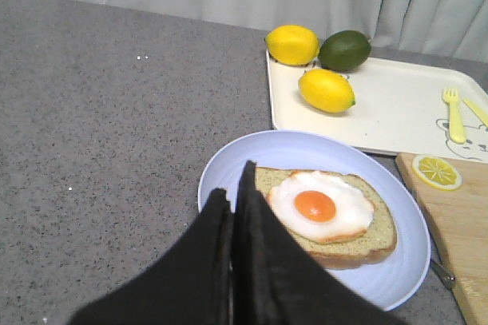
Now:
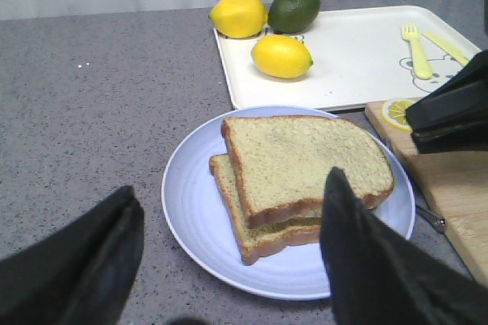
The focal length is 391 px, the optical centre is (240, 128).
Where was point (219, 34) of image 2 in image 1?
[270, 57]
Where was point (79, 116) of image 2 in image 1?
[131, 102]
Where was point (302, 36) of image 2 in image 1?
[347, 75]
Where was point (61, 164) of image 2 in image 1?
[109, 141]
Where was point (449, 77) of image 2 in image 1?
[481, 146]
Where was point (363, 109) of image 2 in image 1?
[395, 157]
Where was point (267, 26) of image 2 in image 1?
[316, 60]
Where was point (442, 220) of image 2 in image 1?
[453, 277]
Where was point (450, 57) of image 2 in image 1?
[485, 127]
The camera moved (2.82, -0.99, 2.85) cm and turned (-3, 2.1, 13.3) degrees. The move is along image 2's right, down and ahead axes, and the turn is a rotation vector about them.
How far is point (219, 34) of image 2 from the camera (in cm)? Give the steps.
Match in image 1: (270, 57)
Lens distortion: small
With the camera's turn undone = (270, 57) rotated by (3, -2.1, -13.3) degrees = (236, 33)
Disparity in x = 236 - 219 = 17 px
Pixels from centre = 236 - 240 = -4 px
Depth = (focal length · move right - pixels from centre · move ahead) / disparity = (391 · 2.82 - (-4) · 2.85) / 17 = (1102.62 - (-11.4)) / 17 = 1114.02 / 17 = 65.5 cm
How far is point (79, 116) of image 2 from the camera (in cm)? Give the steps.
Match in image 1: (131, 102)
Lens distortion: small
With the camera's turn undone = (131, 102) rotated by (3, -2.1, -13.3) degrees = (110, 109)
Disparity in x = 110 - 79 = 31 px
Pixels from centre = 110 - 240 = -130 px
Depth = (focal length · move right - pixels from centre · move ahead) / disparity = (391 · 2.82 - (-130) · 2.85) / 31 = (1102.62 - (-370.5)) / 31 = 1473.12 / 31 = 47.5 cm
